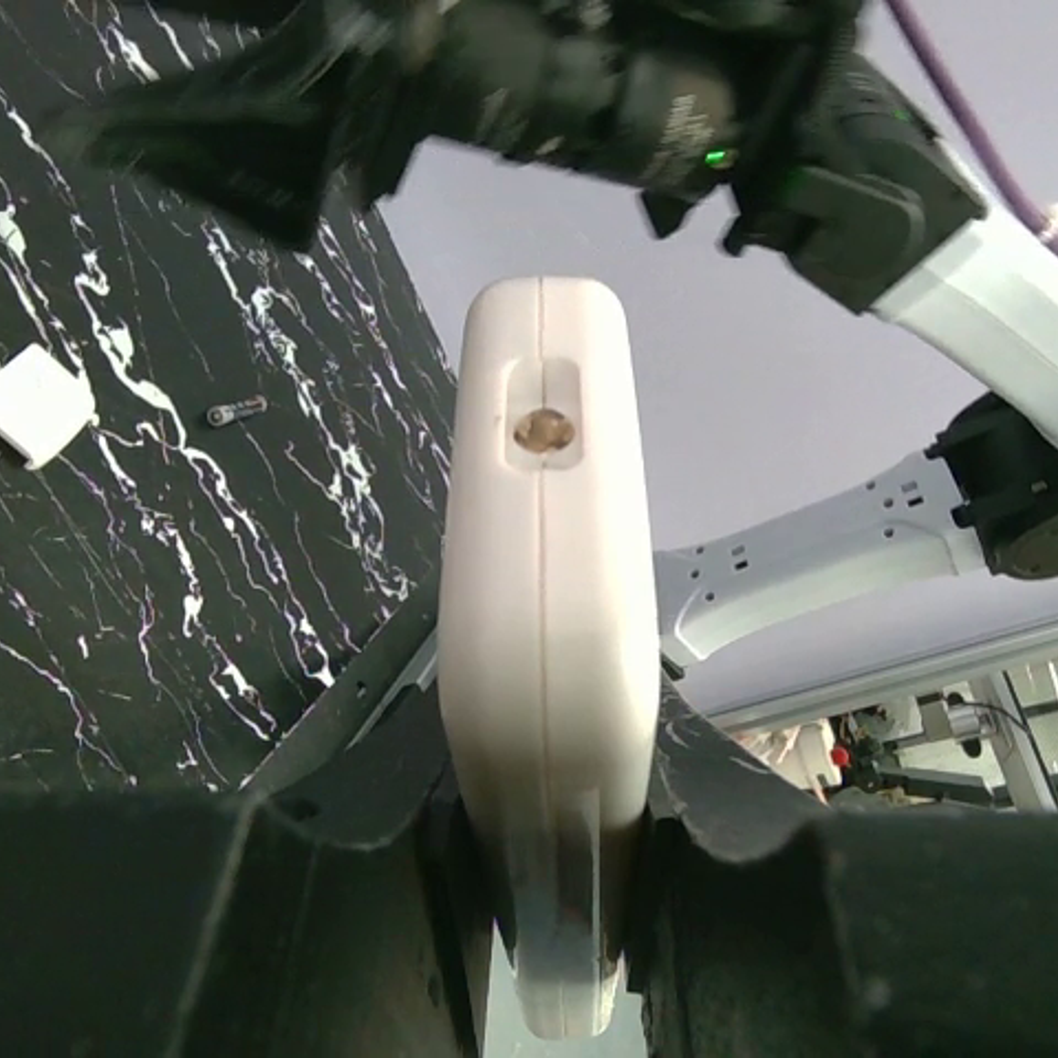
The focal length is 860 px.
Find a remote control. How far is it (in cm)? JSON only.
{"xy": [543, 552], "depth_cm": 6.8}
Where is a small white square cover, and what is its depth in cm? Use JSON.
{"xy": [31, 402], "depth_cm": 33.6}
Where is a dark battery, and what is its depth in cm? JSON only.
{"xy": [241, 411], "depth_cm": 45.6}
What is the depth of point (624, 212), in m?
0.774
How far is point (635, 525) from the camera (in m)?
0.072
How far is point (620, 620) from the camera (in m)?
0.065
